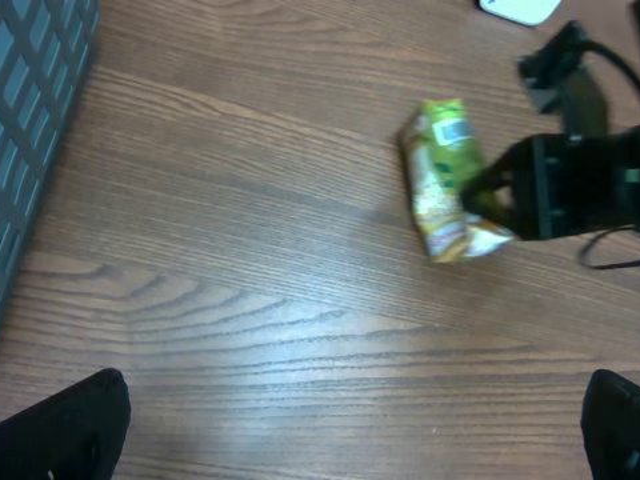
The distance between the lens and point (46, 392) is 292 millimetres.
Relative to the camera, point (524, 372) sits at a depth of 368 millimetres.
From the viewpoint of this photo, point (386, 370) is 342 millimetres away.
Point (450, 188) sits 353 millimetres from the camera.
In the real scene, point (414, 438) and point (611, 94) are separated by 461 millimetres, point to point.
In camera coordinates, point (216, 350) has a depth of 321 millimetres.
